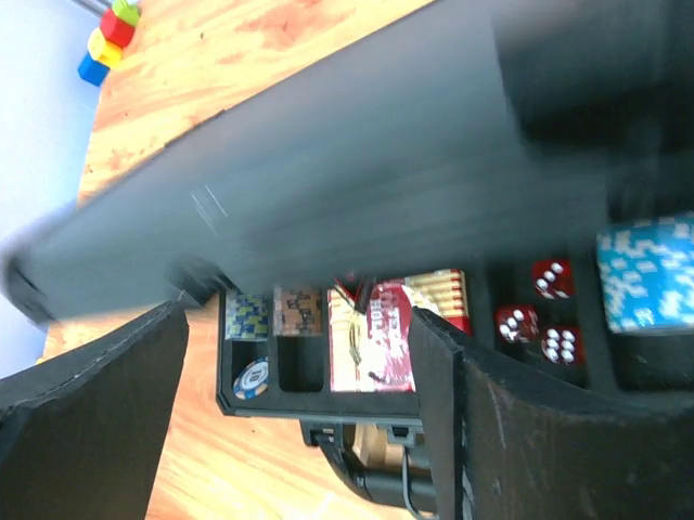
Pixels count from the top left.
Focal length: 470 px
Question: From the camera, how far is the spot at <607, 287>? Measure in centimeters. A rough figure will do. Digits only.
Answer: 22

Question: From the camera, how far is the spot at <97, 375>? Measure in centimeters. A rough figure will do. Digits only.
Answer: 9

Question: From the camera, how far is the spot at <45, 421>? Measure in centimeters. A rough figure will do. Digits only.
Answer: 7

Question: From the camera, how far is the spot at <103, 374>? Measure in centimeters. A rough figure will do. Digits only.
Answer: 9

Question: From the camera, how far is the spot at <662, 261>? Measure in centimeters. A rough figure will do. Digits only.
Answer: 20

